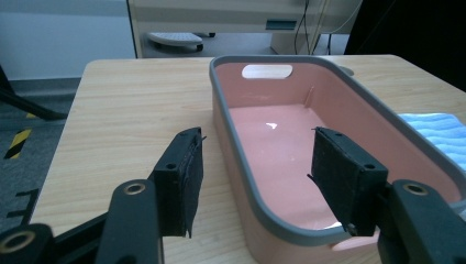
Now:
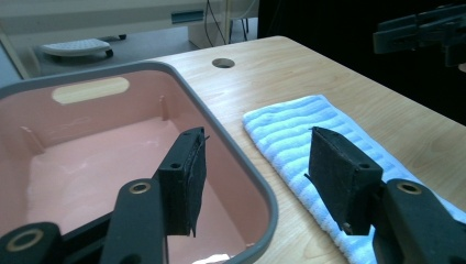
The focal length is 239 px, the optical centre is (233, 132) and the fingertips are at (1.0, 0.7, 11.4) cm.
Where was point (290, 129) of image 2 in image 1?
[425, 138]
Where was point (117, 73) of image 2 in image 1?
[288, 61]
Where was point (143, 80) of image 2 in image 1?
[304, 71]
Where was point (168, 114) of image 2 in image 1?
[310, 103]
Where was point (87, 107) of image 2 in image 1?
[258, 84]
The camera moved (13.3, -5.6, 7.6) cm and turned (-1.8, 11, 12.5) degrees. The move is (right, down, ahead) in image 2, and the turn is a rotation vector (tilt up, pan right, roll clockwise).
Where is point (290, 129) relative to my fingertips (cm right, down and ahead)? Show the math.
In image 1: (425, 138)
Lens distortion: small
With the camera's turn undone = (425, 138) rotated by (1.8, -11, -12.5) degrees = (356, 98)
Disparity in x = 356 - 290 = 66 px
Pixels from centre = 356 - 233 = 123 px
Depth = (focal length * move right - pixels from centre * move ahead) / disparity = (239 * 13.3 - 123 * 7.6) / 66 = (3178.7 - 934.8) / 66 = 2243.9 / 66 = 34.0 cm
Right of the camera = (x - centre x) * depth / focal length = (290 - 233) * 34.0 / 239 = 8.1 cm
Down from the camera = (y - centre y) * depth / focal length = (129 - 132) * 34.0 / 239 = -0.4 cm
From the fingertips = (right, down, depth) - fingertips = (8.1, -0.4, 34.0) - (1.0, 0.7, 11.4) = (7.1, -1.1, 22.6) cm
Between the fingers? no
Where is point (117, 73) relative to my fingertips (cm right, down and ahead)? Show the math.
In image 1: (288, 61)
Lens distortion: small
With the camera's turn undone = (288, 61) rotated by (1.8, -11, -12.5) degrees = (225, 49)
Disparity in x = 225 - 117 = 108 px
Pixels from centre = 225 - 233 = -8 px
Depth = (focal length * move right - pixels from centre * move ahead) / disparity = (239 * 13.3 - (-8) * 7.6) / 108 = (3178.7 - (-60.8)) / 108 = 3239.5 / 108 = 30.0 cm
Right of the camera ≈ -14.7 cm
Down from the camera ≈ -7.5 cm
From the fingertips = (right, down, depth) - fingertips = (-14.7, -7.5, 30.0) - (1.0, 0.7, 11.4) = (-15.7, -8.2, 18.6) cm
Between the fingers? no
